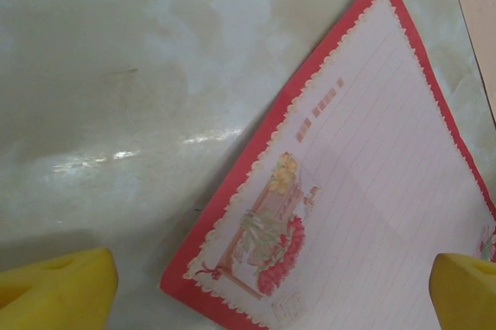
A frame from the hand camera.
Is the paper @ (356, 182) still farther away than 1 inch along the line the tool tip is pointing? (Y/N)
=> Y
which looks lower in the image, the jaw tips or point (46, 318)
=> point (46, 318)
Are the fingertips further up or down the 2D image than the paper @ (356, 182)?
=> down
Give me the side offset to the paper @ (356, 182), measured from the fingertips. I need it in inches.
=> 1.6 right
